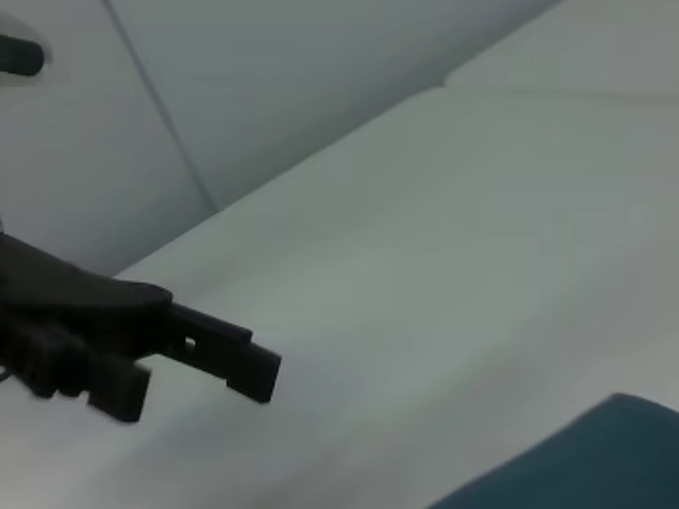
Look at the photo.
The spot at (416, 318) sits 63.3cm from the camera.
A string stretched from the spot at (664, 248) to the spot at (416, 318) would measure 13.1cm.
The spot at (536, 320) lies at roughly 58.1cm from the camera.
